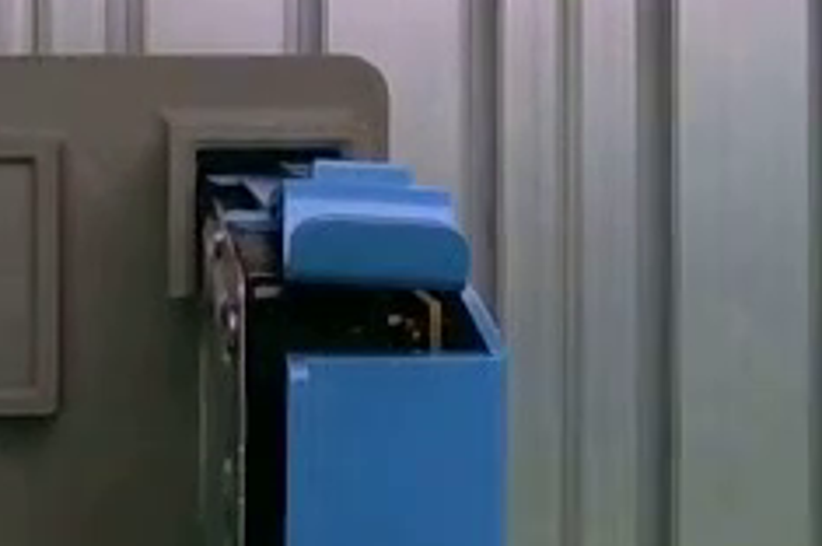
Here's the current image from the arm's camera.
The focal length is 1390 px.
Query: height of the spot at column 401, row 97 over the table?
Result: 0 centimetres
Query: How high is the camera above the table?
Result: 31 centimetres
